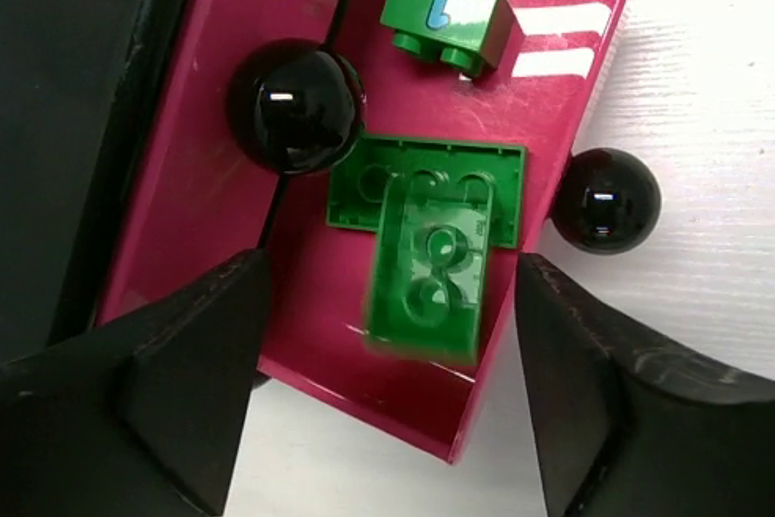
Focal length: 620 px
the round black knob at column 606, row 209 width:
1.1 inches
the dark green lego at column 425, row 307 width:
1.3 inches
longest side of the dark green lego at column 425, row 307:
2.2 inches
